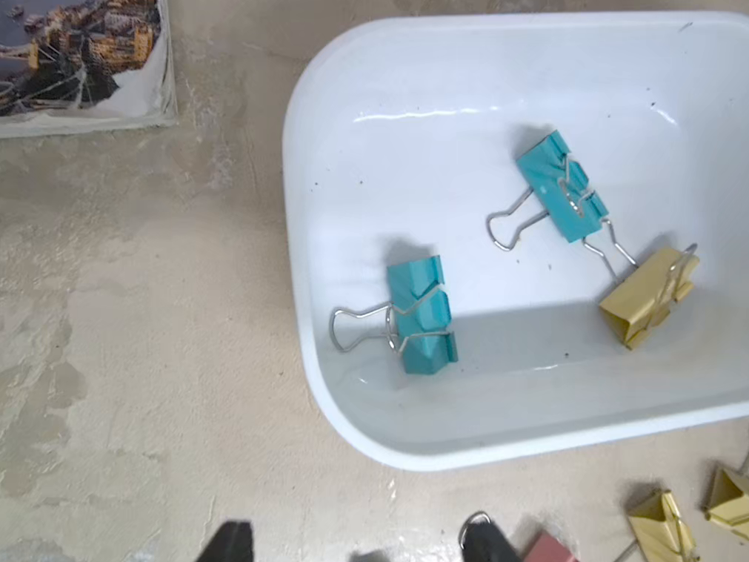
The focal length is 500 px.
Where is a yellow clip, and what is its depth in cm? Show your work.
Location: (659, 285)
Edge pixels: (612, 330), (694, 252)
Size in pixels = sqrt((694 - 612)^2 + (330 - 252)^2) = 113 px
Physical size: about 5.5 cm
Distance = focal length * physical size / size in pixels = 500 * 5.5 / 113 = 24.3 cm
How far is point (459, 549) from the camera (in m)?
0.25
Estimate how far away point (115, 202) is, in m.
0.23
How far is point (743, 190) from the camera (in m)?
0.26
